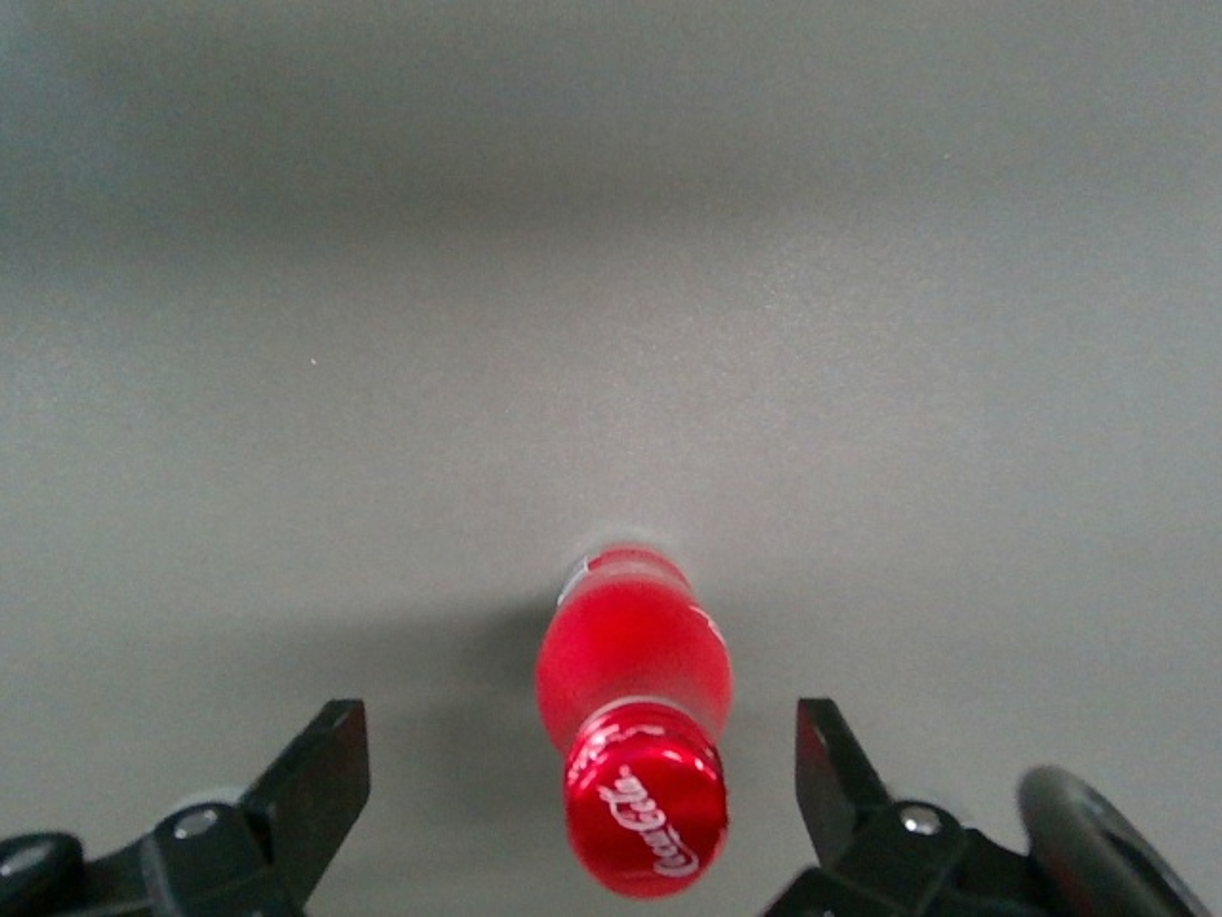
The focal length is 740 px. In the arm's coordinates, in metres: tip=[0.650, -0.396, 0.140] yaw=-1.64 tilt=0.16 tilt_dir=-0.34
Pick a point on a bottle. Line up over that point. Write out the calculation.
Bottle: pixel (636, 736)
Spot straight below the gripper: (573, 712)
Offset right in the picture ≈ 0.011 m
Offset up in the picture ≈ 0.009 m (measured in the arm's xy plane; from this camera angle, the point appears below the landing spot)
Picture right, in the arm's axes = (cos(yaw), sin(yaw)) = (cos(-1.64), sin(-1.64)) = (-0.069, -0.998)
Picture up, in the arm's axes = (-sin(yaw), cos(yaw)) = (0.998, -0.069)
Move = offset right × picture right + offset up × picture up = 0.011 × (-0.069, -0.998) + 0.009 × (0.998, -0.069) = (0.008, -0.012) m
Goal = tip + move = (0.650, -0.396) + (0.008, -0.012) = (0.658, -0.408) m
Distance to move = √(0.008² + (-0.012)²) = 0.014 m
Lined up before moving (within 0.02 m)? 0.014 < 0.02, so yes
